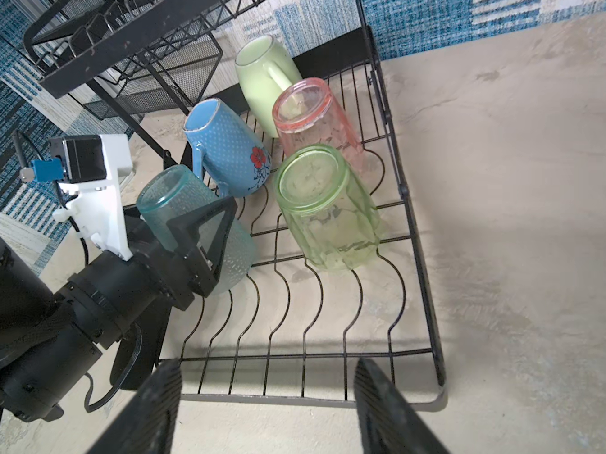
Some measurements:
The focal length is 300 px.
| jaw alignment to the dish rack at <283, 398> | Right by 1.4 centimeters, down by 17.9 centimeters |
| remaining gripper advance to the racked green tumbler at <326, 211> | 15.0 centimeters |
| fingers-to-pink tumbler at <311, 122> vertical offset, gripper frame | Up by 2.5 centimeters |
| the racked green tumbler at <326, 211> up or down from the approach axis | Down |
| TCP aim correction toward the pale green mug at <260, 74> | Left by 1.0 centimeters, up by 5.6 centimeters |
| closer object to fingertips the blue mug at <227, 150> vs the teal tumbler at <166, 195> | The teal tumbler |
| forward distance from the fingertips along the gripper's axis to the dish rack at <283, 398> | 11.1 centimeters |
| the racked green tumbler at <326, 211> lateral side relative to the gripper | Right |
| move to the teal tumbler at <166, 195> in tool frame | Left by 8.8 centimeters, down by 2.1 centimeters, forward by 17.7 centimeters |
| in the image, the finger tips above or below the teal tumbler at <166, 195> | Below |
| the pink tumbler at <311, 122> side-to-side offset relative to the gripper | Right by 4.1 centimeters |
